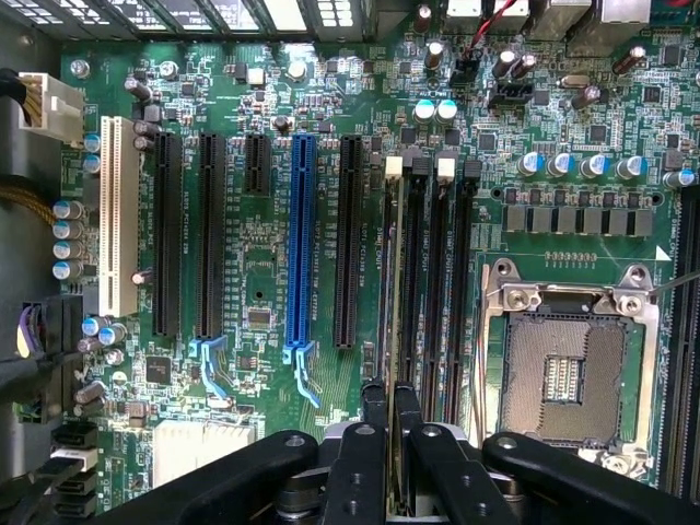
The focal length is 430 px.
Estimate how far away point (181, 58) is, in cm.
19.2
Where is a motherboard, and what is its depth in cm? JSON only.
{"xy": [264, 275], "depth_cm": 19.5}
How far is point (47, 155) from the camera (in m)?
0.19
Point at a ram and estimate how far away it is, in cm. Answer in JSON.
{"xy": [393, 307], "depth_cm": 18.5}
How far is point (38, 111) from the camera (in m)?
0.17
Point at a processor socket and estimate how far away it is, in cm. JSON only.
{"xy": [569, 362], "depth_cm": 18.5}
